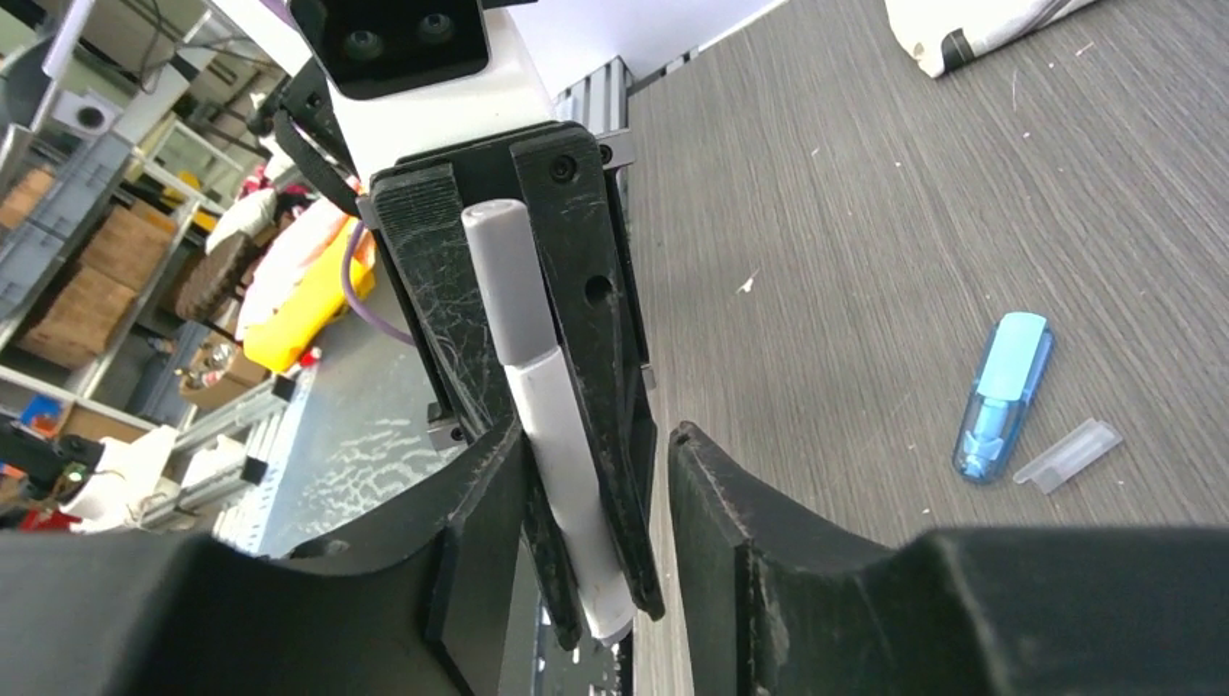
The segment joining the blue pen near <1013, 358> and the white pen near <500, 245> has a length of 0.29 m.
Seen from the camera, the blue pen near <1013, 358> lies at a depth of 0.30 m.
